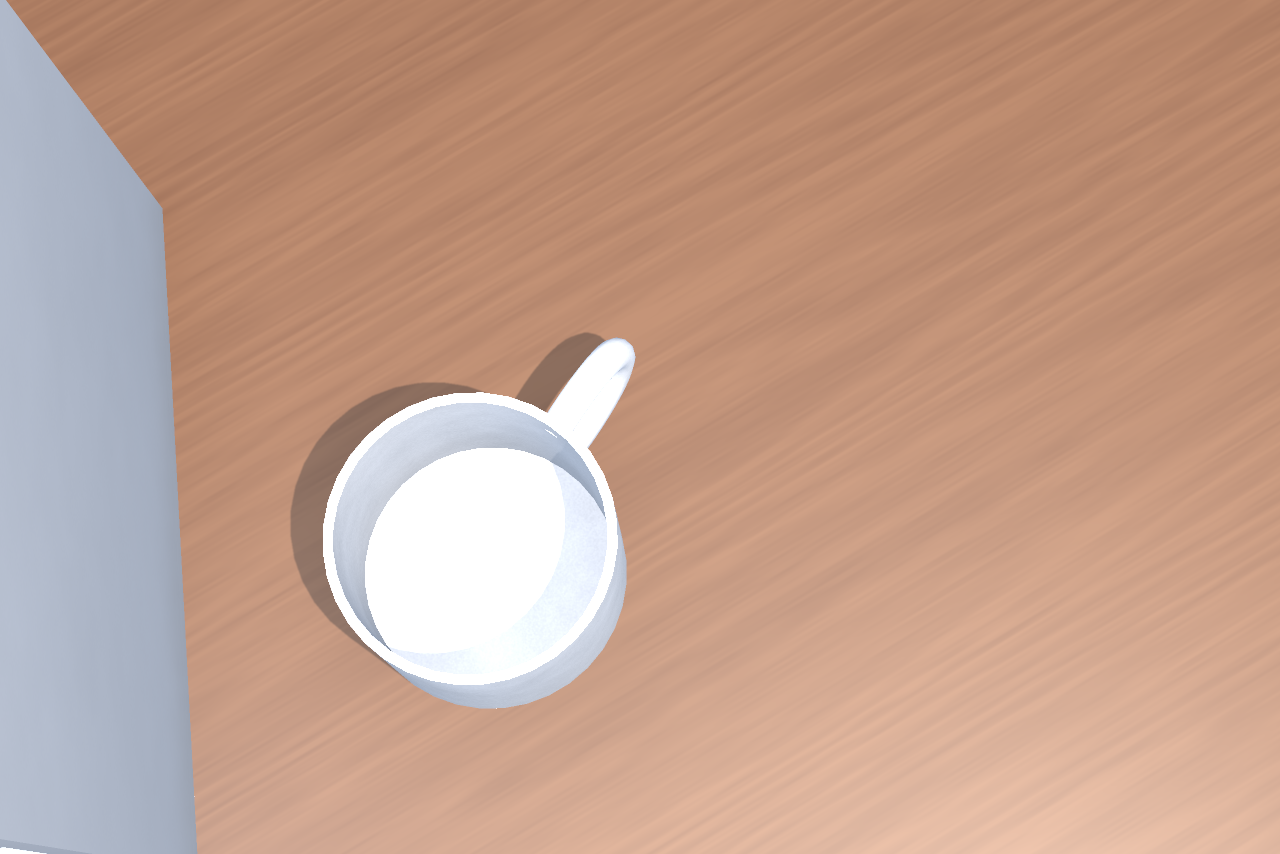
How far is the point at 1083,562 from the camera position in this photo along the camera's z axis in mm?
895

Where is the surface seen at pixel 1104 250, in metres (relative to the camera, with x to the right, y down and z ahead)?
(0.152, -0.058, 0.914)

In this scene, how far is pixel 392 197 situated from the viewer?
3.033ft

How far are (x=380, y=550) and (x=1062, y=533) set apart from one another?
220 millimetres

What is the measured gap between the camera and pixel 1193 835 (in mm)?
878

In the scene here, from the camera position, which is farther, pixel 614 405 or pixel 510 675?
pixel 614 405

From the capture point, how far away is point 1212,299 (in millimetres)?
910

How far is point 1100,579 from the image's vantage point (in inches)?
35.19

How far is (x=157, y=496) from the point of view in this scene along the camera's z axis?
872mm

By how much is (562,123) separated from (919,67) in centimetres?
12.0

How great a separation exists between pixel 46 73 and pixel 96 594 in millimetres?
144

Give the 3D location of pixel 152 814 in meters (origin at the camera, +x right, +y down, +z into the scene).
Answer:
(-0.144, 0.114, 0.820)

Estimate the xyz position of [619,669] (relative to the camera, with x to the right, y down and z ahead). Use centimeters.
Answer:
(-0.7, 7.8, 89.3)

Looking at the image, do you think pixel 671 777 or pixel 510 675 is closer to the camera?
pixel 510 675

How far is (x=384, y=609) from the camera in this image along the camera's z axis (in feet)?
2.936

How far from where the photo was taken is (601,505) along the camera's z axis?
87.6 cm

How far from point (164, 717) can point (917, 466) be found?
253 mm

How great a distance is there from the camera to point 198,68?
0.935 metres

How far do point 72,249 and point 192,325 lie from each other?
141 mm

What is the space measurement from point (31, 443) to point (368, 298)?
0.225m
